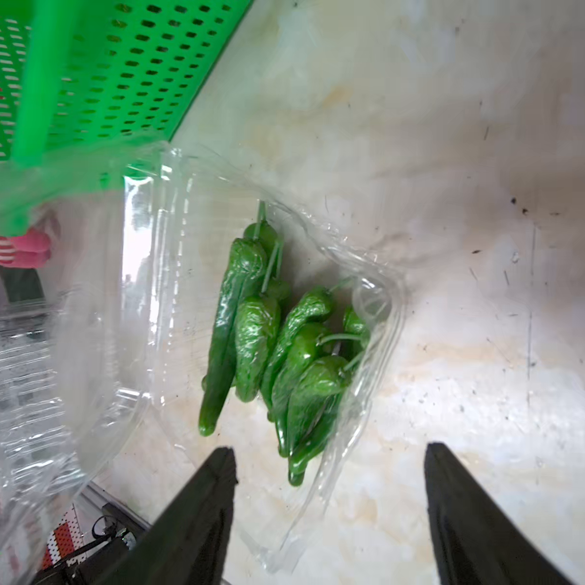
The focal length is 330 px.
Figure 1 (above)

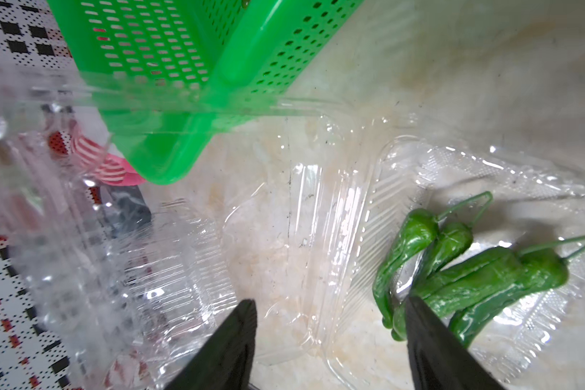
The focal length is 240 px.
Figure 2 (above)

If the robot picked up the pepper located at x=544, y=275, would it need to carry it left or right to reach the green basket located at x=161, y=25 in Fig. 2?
Left.
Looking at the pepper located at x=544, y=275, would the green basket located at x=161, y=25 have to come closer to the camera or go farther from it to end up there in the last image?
Closer.
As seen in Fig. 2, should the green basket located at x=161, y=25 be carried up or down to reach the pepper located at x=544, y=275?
Down.
